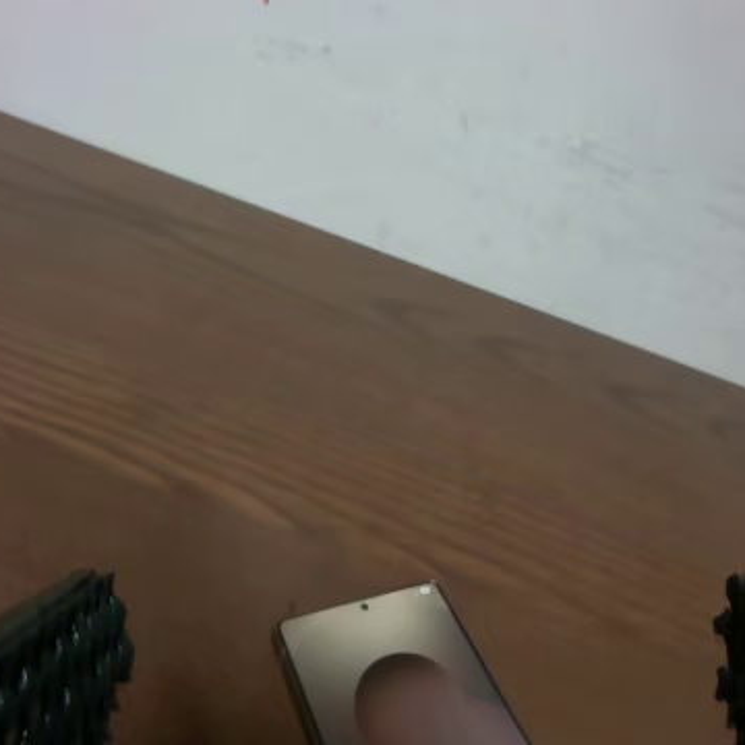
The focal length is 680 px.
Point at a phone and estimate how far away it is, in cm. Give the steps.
Position in the image: (390, 681)
Opposite edges: (299, 710), (481, 662)
Apparent size = sqrt((481 - 299)^2 + (710 - 662)^2) = 188 px
Real size: about 7.5 cm
Depth = focal length * real size / apparent size = 680 * 7.5 / 188 = 27.1 cm
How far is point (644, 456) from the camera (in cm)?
47.8
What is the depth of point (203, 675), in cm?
24.2
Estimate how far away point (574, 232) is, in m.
0.59
